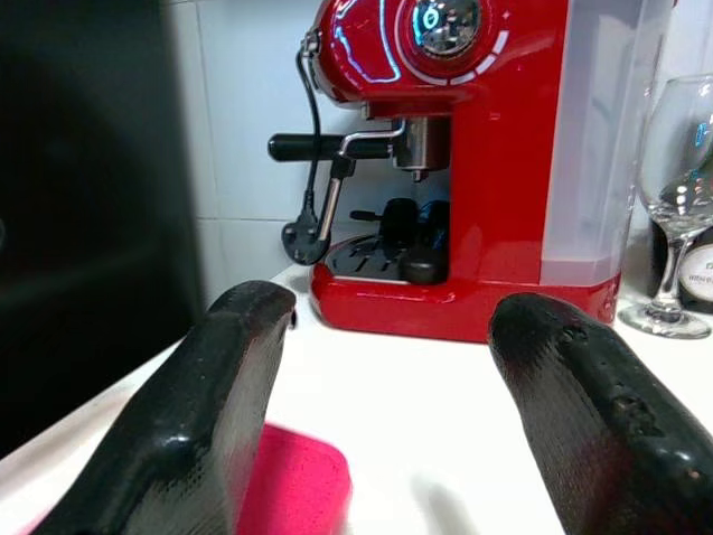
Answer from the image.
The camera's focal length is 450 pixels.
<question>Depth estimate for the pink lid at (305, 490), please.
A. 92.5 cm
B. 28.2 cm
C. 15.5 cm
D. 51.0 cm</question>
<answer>C</answer>
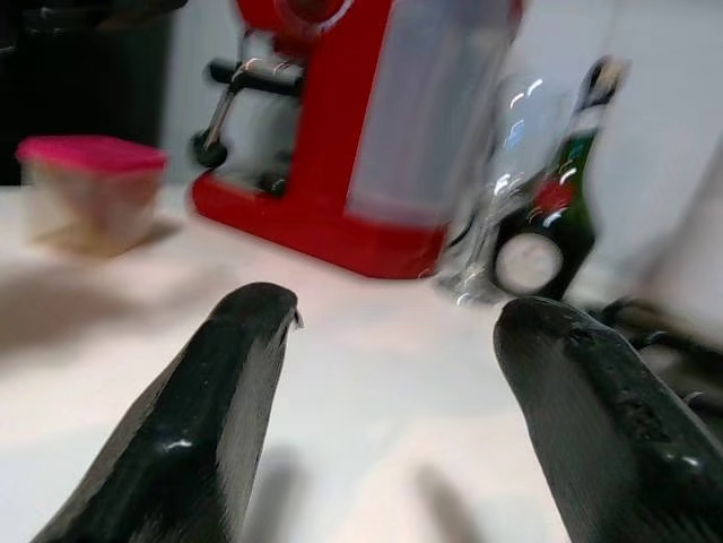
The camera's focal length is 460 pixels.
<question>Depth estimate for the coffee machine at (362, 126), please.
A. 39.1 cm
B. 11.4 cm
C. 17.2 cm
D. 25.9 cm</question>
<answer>A</answer>
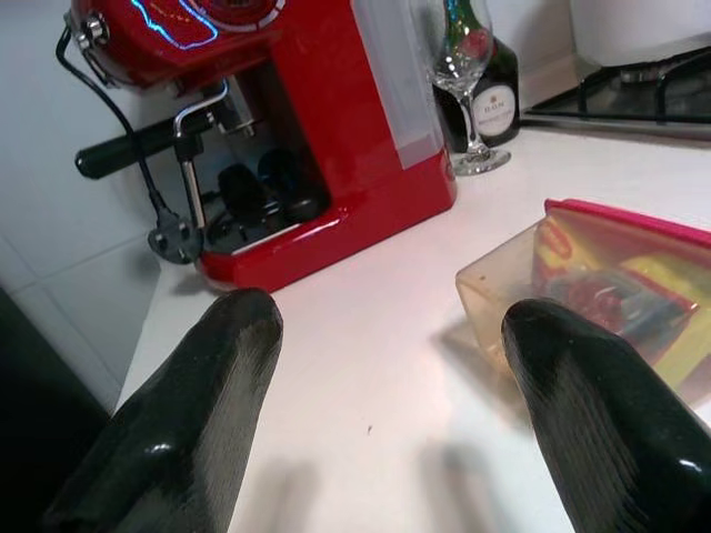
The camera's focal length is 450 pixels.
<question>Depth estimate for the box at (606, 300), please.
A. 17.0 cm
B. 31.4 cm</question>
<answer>A</answer>
